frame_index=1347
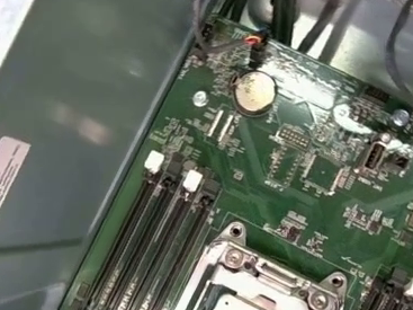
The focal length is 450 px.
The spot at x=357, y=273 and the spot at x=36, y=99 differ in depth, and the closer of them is the spot at x=36, y=99.
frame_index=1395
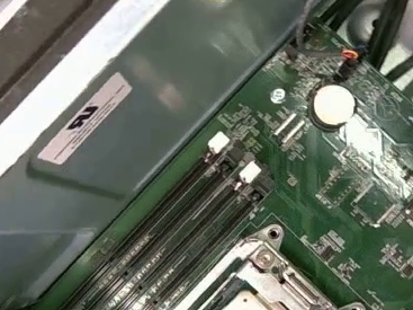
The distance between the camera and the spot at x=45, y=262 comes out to 190 mm.
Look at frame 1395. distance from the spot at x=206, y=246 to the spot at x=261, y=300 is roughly 38 mm
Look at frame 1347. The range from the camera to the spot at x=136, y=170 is 229 mm.
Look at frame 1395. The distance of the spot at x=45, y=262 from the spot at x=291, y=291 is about 115 mm.
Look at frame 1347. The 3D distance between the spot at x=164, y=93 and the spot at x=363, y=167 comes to 106 mm.
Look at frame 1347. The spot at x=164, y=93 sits 233 mm from the camera.
